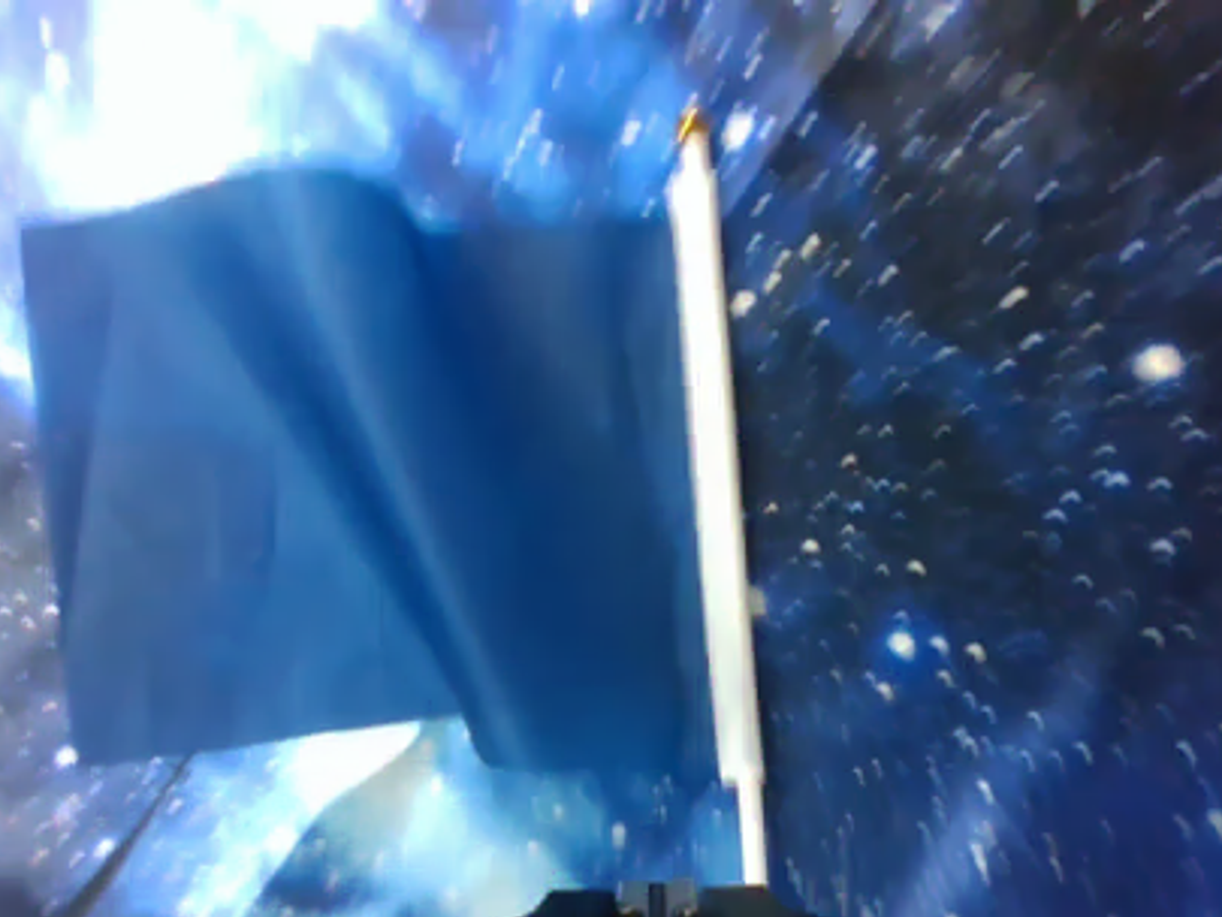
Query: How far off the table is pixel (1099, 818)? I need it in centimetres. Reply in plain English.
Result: Measured up from the table, pixel (1099, 818) is at 0.0 cm.
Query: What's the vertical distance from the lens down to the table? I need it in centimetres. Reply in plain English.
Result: The lens's height over the table is 32.6 cm.
